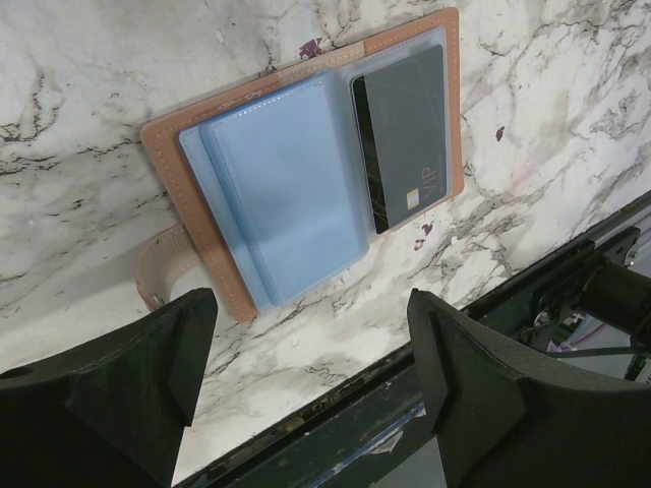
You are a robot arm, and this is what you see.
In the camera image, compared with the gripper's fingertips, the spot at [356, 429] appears lower.
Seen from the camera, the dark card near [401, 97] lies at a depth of 189 mm.
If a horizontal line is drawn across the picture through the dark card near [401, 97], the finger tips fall below it.
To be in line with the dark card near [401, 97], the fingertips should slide 41 mm right.
